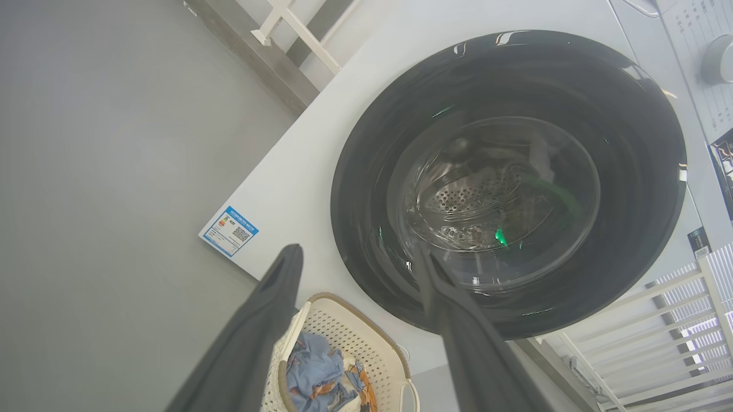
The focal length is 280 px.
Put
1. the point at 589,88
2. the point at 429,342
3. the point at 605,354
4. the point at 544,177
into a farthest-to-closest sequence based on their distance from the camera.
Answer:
the point at 605,354
the point at 429,342
the point at 544,177
the point at 589,88

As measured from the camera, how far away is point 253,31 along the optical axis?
1178 mm

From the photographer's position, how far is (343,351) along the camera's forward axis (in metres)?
0.610

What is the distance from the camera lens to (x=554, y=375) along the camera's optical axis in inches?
69.06

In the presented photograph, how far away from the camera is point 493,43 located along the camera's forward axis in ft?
0.997

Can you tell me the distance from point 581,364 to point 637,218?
2087 mm

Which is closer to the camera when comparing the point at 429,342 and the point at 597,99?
the point at 597,99

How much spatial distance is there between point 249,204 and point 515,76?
1.418ft

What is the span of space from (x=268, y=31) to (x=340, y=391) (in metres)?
1.282

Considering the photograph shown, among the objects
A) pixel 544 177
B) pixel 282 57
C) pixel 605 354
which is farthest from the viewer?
pixel 605 354

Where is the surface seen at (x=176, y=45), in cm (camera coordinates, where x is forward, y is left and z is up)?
(86.9, 61.1, 56.3)

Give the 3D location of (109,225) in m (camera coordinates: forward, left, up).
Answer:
(0.454, 0.430, -0.008)

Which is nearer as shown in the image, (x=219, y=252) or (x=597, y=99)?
(x=597, y=99)

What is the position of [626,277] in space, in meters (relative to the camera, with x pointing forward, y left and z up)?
(0.412, -0.391, -0.086)

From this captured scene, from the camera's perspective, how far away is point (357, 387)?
0.552 m

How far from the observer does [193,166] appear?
654mm

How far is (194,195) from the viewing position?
0.616 metres

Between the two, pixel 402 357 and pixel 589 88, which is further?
pixel 402 357

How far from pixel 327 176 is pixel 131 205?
1.230ft

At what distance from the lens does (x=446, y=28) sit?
1.063 feet

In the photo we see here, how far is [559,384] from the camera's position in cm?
179.1

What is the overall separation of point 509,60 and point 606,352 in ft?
7.522

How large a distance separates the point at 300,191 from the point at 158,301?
0.293m
